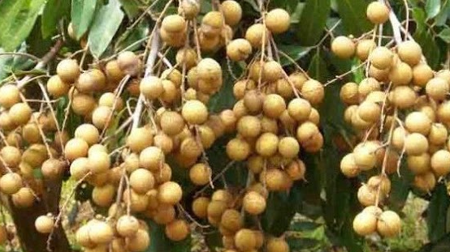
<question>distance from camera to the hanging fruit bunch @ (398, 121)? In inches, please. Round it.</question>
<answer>Estimated at 68 inches.</answer>
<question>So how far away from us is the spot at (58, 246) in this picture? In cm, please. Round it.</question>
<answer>I'd say 310 centimetres.</answer>
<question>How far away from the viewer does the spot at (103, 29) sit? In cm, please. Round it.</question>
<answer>The spot at (103, 29) sits about 188 centimetres away.</answer>
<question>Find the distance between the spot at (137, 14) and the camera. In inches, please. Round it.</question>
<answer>The depth is 74 inches.</answer>
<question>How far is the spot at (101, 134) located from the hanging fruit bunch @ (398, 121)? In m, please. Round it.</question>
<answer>Estimated: 0.29 metres.</answer>
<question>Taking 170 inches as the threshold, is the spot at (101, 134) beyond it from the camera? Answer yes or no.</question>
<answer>no</answer>
